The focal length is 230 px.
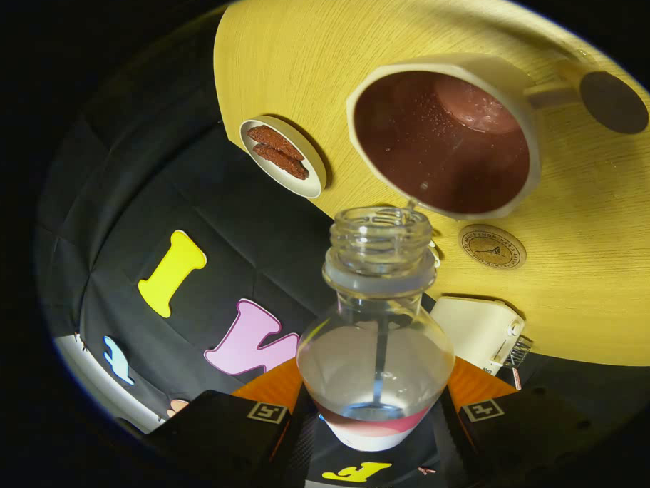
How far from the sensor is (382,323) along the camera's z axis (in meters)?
0.082

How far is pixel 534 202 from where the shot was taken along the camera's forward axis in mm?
143

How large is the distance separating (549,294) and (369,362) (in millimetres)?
349

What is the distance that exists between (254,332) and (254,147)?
1.836 ft

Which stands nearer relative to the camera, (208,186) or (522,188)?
(522,188)

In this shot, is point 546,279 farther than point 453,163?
Yes

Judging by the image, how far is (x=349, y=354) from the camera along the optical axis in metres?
0.083

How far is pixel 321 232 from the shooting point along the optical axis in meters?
0.681

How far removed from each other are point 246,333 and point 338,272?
26.33 inches

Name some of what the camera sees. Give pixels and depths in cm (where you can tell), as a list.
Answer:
- uncapped bottle [375,346]: 8.0 cm
- wooden counter [614,275]
- cup [446,143]: 12.1 cm
- coaster [492,246]: 24.4 cm

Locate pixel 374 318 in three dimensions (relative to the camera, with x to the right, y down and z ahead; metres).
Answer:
(0.018, 0.032, 0.082)

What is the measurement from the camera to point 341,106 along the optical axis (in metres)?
0.215

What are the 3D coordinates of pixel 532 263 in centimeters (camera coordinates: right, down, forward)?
(25.8, 2.6, 20.9)

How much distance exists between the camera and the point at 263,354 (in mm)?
621

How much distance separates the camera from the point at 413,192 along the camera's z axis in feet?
0.361

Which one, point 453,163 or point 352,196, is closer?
point 453,163

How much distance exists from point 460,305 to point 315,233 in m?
0.447

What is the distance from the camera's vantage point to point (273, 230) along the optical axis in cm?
68.0
